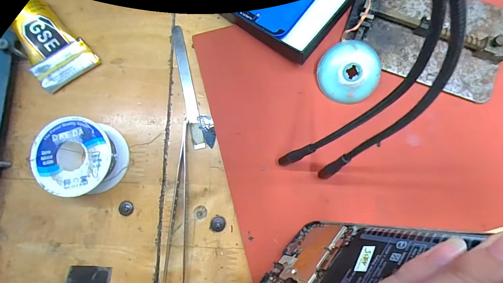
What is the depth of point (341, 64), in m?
0.195
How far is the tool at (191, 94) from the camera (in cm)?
21.5
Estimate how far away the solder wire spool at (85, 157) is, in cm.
19.6
